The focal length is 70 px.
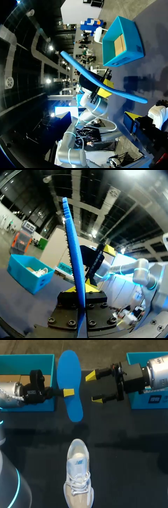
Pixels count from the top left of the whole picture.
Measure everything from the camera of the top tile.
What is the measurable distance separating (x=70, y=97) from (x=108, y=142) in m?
4.724

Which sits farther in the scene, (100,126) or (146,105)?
(100,126)

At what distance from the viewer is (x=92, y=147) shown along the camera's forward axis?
6.449 ft

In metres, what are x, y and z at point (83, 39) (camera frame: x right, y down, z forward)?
(-0.242, -3.951, 5.717)

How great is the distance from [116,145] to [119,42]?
10.044 feet

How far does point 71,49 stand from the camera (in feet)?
24.139

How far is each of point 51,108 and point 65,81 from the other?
3.067 meters

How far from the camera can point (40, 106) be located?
197.90 inches

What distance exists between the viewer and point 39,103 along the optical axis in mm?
5059

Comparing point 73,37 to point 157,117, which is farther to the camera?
point 73,37

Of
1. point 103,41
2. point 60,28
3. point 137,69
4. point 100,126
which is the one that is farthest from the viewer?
point 60,28

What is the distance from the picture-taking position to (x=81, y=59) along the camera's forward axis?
622.1cm

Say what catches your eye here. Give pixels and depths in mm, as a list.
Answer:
- insole (99, 83): 135 mm

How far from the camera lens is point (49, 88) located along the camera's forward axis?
641.5 centimetres

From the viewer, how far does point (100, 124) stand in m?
3.335

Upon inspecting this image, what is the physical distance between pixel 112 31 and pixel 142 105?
624mm

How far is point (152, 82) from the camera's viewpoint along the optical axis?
0.255 m

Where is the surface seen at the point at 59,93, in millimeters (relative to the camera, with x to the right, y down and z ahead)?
(-2532, 897, 7067)
